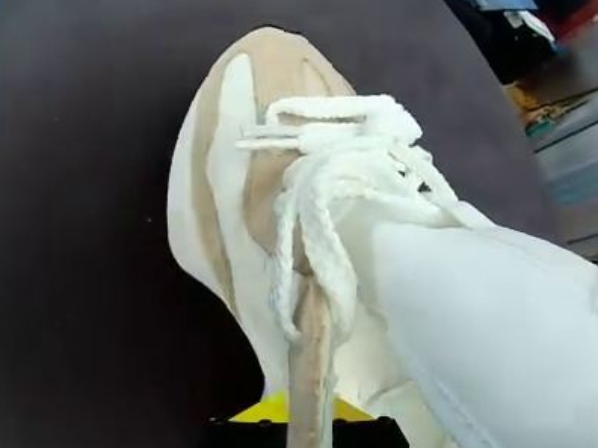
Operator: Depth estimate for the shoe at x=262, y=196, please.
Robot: Around 101 mm
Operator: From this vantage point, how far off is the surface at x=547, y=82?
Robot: Around 1581 mm
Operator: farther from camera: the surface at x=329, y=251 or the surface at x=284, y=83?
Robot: The surface at x=284, y=83
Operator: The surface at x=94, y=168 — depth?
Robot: Around 172 mm
